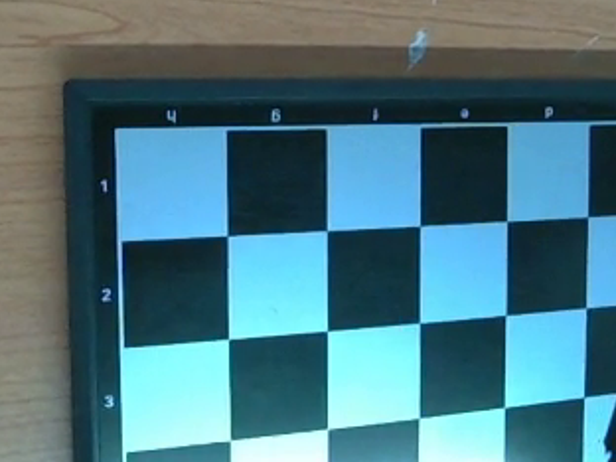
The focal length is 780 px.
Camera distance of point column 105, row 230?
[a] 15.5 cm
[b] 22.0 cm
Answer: [b] 22.0 cm
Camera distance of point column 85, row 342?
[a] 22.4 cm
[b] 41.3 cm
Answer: [a] 22.4 cm
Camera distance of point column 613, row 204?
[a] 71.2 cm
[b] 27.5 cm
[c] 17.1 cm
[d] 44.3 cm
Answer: [b] 27.5 cm
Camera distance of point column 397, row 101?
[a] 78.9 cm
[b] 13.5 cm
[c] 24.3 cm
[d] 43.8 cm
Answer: [c] 24.3 cm
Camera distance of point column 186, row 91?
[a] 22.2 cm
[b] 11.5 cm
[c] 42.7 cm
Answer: [a] 22.2 cm
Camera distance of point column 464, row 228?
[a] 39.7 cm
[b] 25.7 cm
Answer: [b] 25.7 cm
